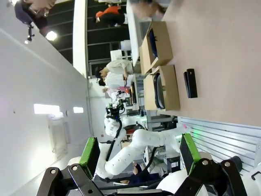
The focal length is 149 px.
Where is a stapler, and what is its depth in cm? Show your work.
Position in the image: (190, 82)
Opposite edges: (188, 68), (192, 98)
Size in pixels = √((192 - 188)² + (98 - 68)²) = 30 px
Physical size ≈ 12.2 cm
Distance from the camera = focal length × physical size / size in pixels = 149 × 12.2 / 30 = 60.6 cm
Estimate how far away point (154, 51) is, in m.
0.847
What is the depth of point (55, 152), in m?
2.576
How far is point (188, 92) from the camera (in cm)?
59.1
